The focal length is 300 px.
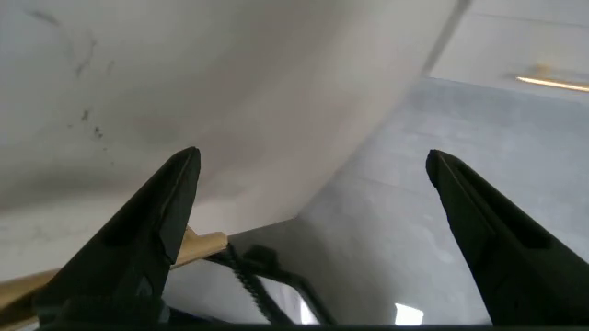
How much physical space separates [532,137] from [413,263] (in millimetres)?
380

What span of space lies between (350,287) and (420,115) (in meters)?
0.44

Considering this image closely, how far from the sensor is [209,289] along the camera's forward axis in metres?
0.52

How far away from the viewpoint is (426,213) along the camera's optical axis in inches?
26.82

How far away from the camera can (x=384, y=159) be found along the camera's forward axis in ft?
2.35

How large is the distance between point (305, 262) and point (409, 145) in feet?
1.22

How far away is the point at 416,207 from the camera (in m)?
0.69

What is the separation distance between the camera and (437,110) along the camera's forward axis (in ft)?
2.32

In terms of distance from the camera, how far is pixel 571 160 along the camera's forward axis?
2.088ft

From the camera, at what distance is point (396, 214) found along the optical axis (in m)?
0.69

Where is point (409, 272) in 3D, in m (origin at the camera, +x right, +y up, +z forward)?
(0.257, -0.236, 0.670)

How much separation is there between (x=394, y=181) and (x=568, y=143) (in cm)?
36.7

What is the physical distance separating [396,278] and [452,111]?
0.40 metres

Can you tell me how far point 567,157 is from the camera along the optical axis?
2.095 feet

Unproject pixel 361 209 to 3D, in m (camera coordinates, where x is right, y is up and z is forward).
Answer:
(0.157, -0.100, 0.711)

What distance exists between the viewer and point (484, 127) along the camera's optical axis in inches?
26.77

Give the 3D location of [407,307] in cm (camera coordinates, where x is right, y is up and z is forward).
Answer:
(25.0, -31.3, 66.8)

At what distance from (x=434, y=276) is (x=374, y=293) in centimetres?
13.9
